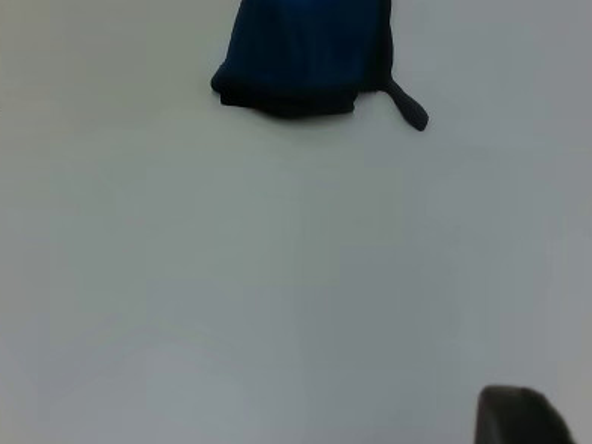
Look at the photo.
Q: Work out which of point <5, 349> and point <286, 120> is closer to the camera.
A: point <5, 349>
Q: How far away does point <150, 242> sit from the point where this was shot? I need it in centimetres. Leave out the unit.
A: 53.2
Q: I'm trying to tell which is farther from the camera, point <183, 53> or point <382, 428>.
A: point <183, 53>
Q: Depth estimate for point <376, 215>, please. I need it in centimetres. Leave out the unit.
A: 55.0
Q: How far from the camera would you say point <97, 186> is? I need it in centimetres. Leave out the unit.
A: 54.9
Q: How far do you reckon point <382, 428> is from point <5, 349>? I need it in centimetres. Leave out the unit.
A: 20.6
